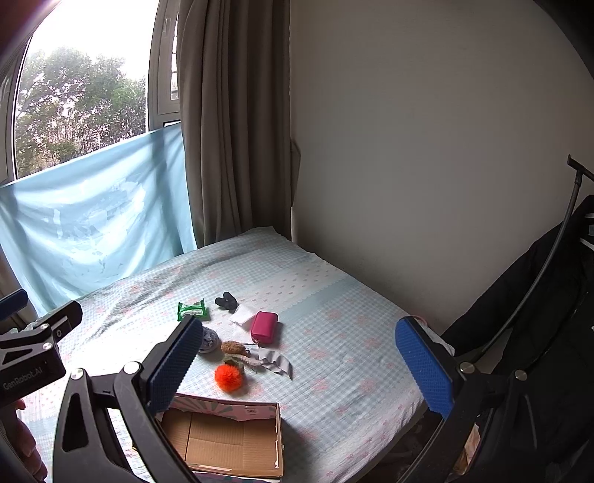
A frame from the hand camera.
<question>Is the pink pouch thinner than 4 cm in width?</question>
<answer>No.</answer>
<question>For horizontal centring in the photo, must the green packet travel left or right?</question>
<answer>Right.</answer>
